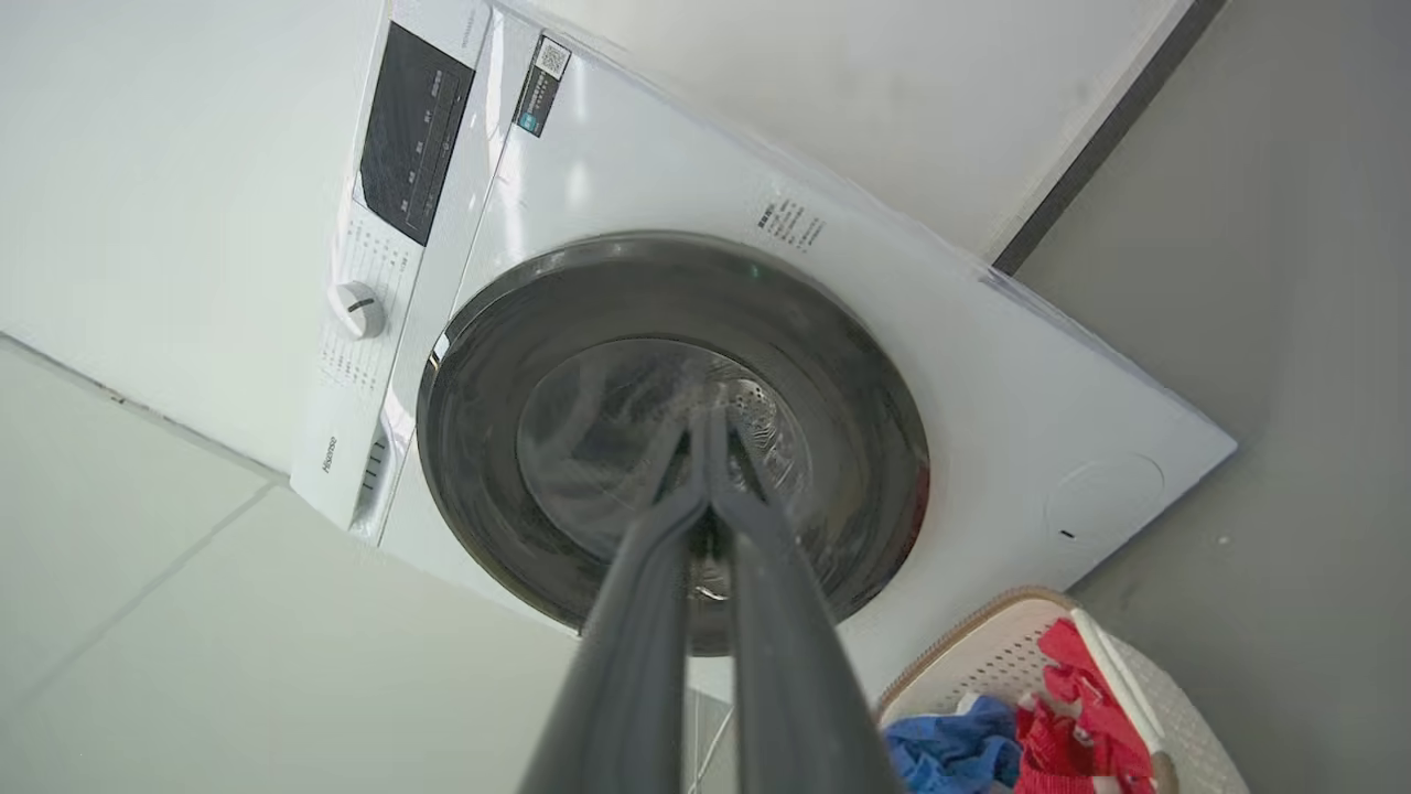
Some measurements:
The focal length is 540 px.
Let me know the length of the control panel.
Answer: 148 mm
how far away is the control panel from the camera in this shot
Answer: 430 mm
distance from camera to the closed door?
Answer: 467 mm
Work out how far the control panel is from the closed door.
Answer: 452 mm
